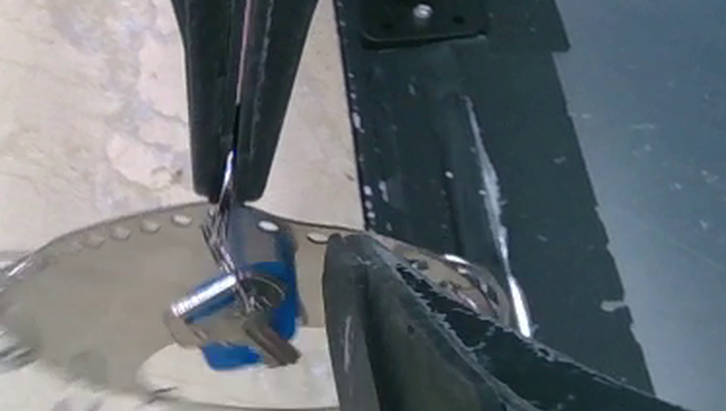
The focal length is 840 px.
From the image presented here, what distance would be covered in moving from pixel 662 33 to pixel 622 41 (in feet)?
0.077

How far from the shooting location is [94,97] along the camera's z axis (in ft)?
1.503

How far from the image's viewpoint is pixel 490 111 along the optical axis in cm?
46.5

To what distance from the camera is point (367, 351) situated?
0.407ft

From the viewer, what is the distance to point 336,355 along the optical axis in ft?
0.494

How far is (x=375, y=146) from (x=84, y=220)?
0.521ft

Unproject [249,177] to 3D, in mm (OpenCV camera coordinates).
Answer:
(-21, -5, 149)

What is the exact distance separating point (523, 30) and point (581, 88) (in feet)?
0.153

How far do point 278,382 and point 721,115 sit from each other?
268 mm

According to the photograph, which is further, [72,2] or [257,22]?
[72,2]

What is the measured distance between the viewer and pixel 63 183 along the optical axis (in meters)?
0.432

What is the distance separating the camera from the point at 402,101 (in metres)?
0.466

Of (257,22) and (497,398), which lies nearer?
(497,398)

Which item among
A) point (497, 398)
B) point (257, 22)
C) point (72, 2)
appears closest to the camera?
point (497, 398)

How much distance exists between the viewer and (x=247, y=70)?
133 millimetres

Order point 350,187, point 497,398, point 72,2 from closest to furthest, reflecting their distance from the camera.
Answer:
point 497,398 → point 350,187 → point 72,2

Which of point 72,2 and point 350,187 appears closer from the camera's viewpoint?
point 350,187

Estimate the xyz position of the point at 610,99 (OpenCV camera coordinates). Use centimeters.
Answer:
(12.7, -5.8, 47.3)

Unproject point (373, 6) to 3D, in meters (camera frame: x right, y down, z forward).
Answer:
(0.005, -0.115, 0.486)

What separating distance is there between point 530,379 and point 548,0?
0.436 m

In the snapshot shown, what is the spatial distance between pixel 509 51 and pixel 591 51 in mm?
44

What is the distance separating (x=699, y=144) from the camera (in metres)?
0.463

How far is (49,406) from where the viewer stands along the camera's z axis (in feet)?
1.250
